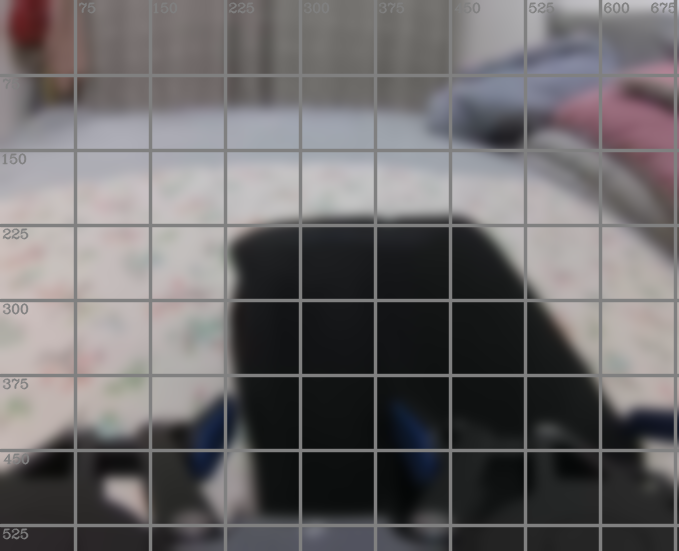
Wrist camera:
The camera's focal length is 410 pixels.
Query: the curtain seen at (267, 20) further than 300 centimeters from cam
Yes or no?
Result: No.
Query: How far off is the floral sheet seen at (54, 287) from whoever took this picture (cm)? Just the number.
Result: 28.7
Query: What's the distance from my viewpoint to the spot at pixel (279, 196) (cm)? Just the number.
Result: 48.6
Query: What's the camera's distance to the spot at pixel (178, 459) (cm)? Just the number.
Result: 7.5
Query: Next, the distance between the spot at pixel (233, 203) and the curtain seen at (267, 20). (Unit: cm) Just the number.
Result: 192.3
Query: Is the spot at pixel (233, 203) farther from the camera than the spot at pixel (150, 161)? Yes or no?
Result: No.
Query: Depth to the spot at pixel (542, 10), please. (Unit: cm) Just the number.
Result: 142.9
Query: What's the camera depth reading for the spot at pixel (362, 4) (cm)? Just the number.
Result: 191.1
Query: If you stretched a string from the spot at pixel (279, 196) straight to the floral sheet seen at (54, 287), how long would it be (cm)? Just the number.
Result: 28.3
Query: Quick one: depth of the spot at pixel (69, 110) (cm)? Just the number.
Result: 107.9
